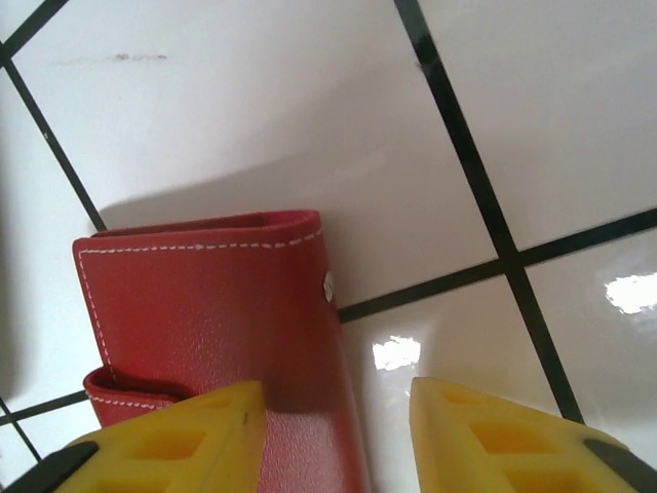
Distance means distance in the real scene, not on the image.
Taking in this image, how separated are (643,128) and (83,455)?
107mm

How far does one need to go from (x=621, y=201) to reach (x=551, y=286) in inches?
0.80

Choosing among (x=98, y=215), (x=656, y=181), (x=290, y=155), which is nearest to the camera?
(x=656, y=181)

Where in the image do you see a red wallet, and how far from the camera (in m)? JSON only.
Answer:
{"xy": [216, 318], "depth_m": 0.094}

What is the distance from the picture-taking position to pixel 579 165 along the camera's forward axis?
0.075 metres

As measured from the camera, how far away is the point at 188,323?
3.86 inches

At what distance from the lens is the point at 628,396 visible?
8.5 centimetres

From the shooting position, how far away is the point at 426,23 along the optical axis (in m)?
0.076

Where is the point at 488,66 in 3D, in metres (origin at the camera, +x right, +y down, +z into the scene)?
(0.030, -0.034, 0.075)

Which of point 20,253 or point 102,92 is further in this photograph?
point 20,253

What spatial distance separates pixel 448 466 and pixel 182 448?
4.6 centimetres

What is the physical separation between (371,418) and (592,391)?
53mm

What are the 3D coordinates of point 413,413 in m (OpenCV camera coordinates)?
(0.019, 0.036, 0.090)

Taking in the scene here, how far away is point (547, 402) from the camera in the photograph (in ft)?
0.300

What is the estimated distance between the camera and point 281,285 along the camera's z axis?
8.5cm

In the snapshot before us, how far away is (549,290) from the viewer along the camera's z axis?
3.30 inches

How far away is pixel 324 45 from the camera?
0.273 ft

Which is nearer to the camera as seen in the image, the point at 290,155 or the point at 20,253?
the point at 290,155
